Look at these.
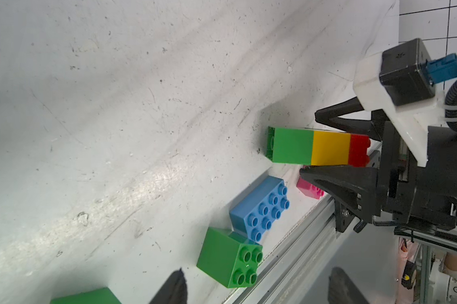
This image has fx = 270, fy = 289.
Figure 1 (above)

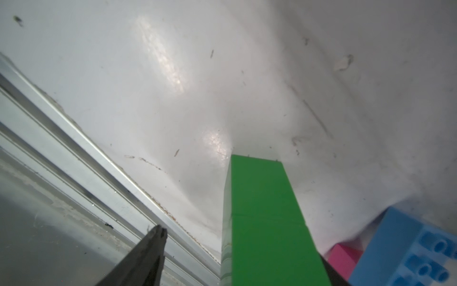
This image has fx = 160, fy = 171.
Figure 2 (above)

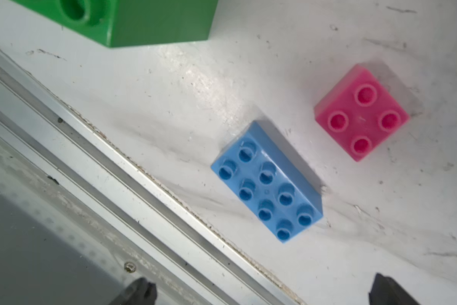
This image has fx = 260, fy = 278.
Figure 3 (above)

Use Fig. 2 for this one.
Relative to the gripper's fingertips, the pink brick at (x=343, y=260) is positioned 10 cm to the right, 5 cm down and 2 cm forward.
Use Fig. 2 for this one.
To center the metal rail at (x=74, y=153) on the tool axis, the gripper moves 10 cm to the left and 4 cm up.
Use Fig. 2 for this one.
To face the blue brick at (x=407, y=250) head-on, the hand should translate 11 cm to the right and 1 cm down.
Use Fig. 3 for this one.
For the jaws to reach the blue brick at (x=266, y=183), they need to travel 0 cm to the right, 1 cm up and 5 cm forward.
